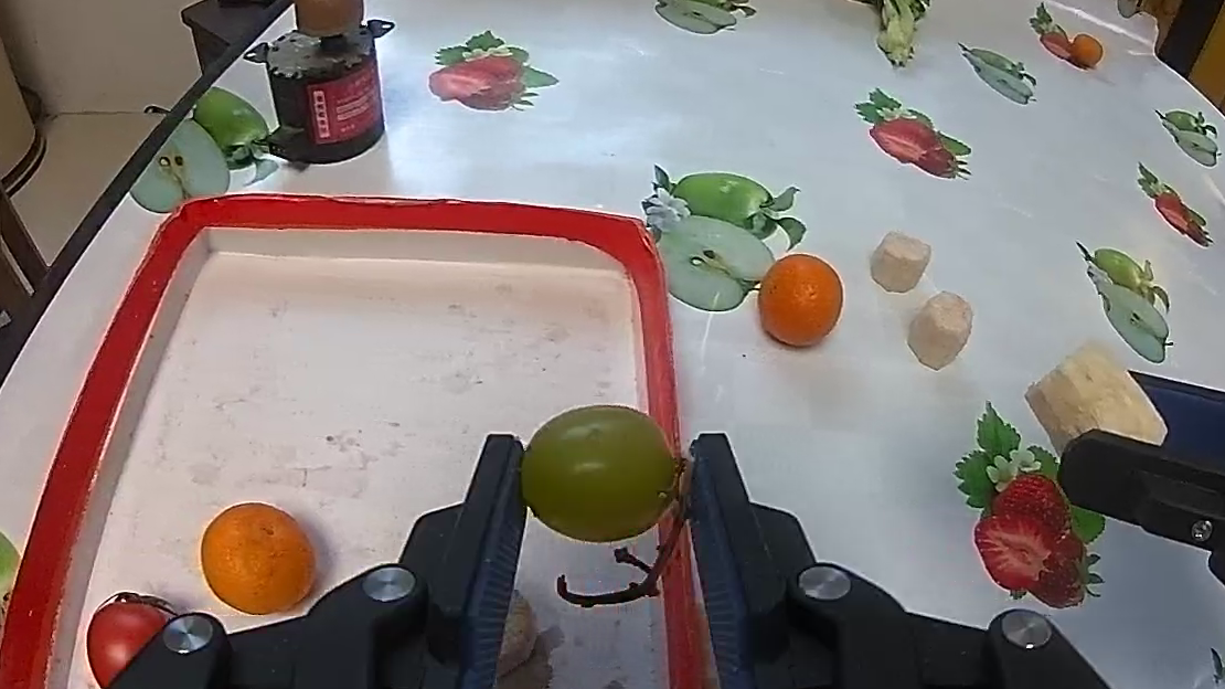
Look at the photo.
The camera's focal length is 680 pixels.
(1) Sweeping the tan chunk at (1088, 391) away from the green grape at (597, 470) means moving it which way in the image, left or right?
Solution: right
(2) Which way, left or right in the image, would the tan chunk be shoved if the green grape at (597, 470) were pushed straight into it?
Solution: right
